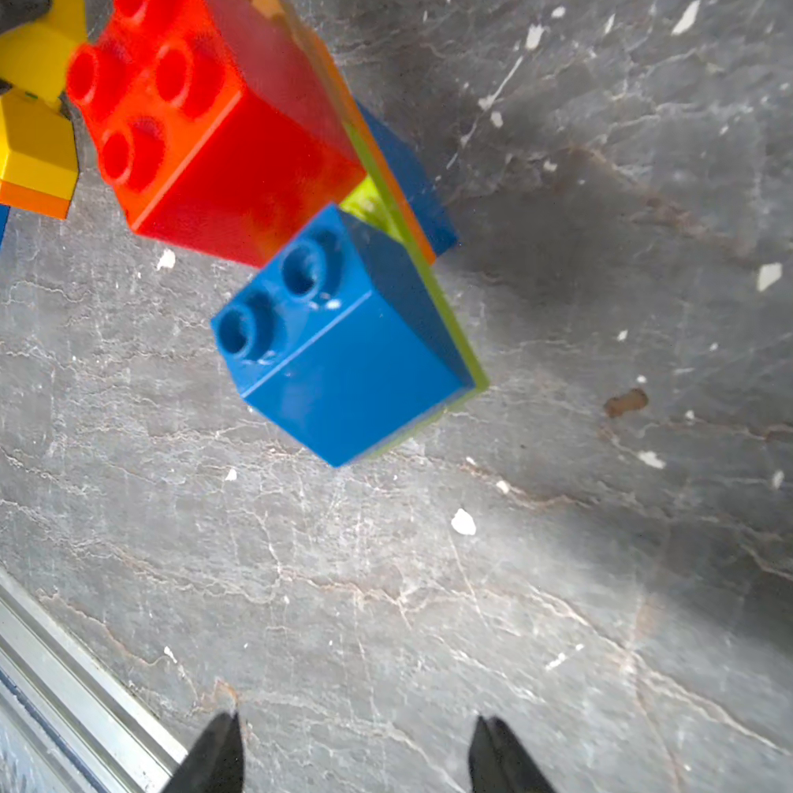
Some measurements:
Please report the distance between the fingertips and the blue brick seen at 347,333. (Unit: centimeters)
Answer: 6.7
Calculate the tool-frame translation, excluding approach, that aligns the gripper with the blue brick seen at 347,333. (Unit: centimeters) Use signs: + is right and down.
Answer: -0.3, -6.3
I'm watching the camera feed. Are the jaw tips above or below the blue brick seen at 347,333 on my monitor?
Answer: below
